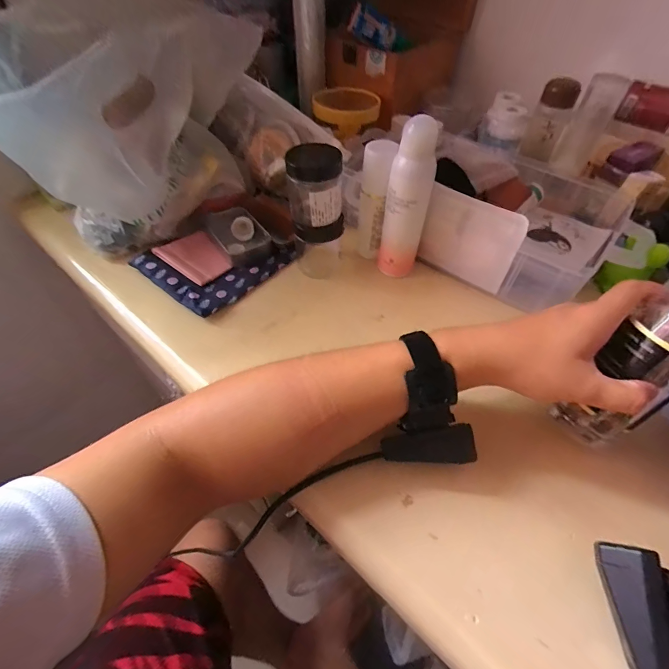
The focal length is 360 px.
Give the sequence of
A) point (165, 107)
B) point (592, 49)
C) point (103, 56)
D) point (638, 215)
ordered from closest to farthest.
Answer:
point (103, 56) → point (165, 107) → point (638, 215) → point (592, 49)

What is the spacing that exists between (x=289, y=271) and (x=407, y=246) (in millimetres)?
148

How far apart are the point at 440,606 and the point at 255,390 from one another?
19.4cm

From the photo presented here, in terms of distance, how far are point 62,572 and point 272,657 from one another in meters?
0.699

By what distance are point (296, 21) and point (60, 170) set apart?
1.379ft

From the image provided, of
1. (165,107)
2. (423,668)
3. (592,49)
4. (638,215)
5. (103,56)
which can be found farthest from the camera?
(423,668)

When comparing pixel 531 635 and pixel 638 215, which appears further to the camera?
pixel 638 215

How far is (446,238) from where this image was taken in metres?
0.430

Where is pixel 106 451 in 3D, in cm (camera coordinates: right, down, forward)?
(-15.2, 7.8, 24.3)

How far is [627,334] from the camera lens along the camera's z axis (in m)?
0.269

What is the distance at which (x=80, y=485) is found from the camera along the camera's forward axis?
0.227 meters

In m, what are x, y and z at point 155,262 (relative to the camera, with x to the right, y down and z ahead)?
(-0.220, -0.089, 0.450)

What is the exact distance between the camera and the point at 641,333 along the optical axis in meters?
0.263

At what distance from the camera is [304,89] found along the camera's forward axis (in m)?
0.615

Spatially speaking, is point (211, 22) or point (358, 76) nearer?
point (211, 22)

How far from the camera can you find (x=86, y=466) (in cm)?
23.6

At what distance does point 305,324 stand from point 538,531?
28.7 cm

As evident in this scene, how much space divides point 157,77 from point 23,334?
1.235 feet

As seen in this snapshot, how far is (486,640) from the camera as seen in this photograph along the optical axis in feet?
0.768

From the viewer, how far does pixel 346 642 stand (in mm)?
773

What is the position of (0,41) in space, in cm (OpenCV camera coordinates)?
(-30.3, -26.6, 33.0)

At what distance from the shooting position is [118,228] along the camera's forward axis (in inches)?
16.93

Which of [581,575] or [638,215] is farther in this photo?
[638,215]
